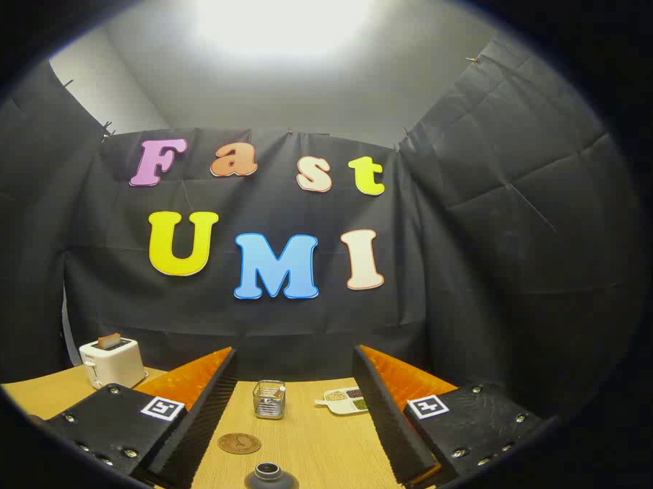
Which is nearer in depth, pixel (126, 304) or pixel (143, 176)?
Pixel (126, 304).

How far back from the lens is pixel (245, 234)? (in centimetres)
About 91.8cm.

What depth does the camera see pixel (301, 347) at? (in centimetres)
About 81.2cm.

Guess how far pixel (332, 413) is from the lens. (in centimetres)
About 45.9cm.

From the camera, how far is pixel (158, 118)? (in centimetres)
About 213.1cm.

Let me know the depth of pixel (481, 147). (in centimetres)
About 69.8cm.

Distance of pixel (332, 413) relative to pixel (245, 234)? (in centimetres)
About 79.9cm.

